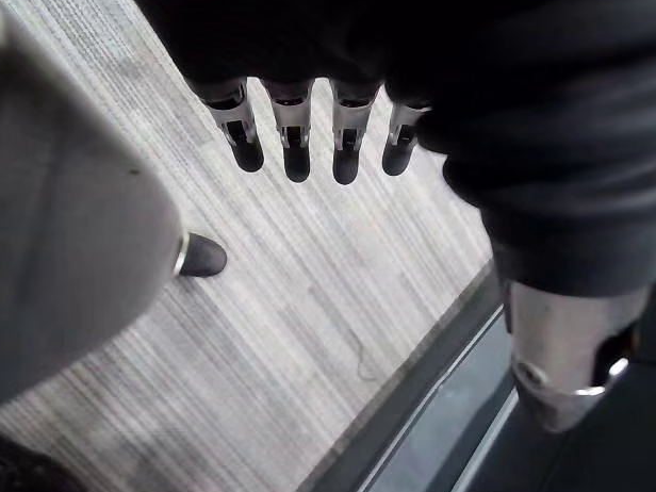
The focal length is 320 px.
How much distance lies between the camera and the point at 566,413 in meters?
0.080

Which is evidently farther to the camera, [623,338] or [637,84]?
[623,338]

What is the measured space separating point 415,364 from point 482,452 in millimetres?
178

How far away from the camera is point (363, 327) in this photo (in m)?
0.624

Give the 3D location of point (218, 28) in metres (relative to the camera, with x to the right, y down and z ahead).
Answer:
(-0.023, -0.045, 0.069)

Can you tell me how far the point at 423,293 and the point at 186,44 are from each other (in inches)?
26.54

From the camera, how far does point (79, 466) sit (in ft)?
1.428

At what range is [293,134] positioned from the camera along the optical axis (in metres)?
0.152

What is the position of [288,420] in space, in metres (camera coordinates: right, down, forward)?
(-0.067, 0.296, 0.548)

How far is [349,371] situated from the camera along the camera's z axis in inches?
23.68

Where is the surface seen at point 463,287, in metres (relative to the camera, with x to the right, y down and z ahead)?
(0.311, 0.093, 0.734)

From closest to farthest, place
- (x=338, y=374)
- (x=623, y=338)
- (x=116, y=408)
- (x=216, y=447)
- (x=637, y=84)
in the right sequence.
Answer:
(x=637, y=84) → (x=623, y=338) → (x=116, y=408) → (x=216, y=447) → (x=338, y=374)

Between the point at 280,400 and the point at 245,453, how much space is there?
0.300ft

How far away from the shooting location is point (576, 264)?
5.9cm

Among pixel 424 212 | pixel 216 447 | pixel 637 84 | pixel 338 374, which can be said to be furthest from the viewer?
pixel 424 212

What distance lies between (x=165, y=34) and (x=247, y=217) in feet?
1.635

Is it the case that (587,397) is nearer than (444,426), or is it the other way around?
(587,397)

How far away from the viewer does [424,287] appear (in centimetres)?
69.2

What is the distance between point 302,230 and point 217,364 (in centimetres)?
26.6

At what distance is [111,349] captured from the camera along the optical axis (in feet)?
1.526

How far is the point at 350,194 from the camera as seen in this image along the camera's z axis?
64.9cm

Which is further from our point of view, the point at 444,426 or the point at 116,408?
the point at 444,426

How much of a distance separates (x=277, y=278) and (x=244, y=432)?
25.3 centimetres
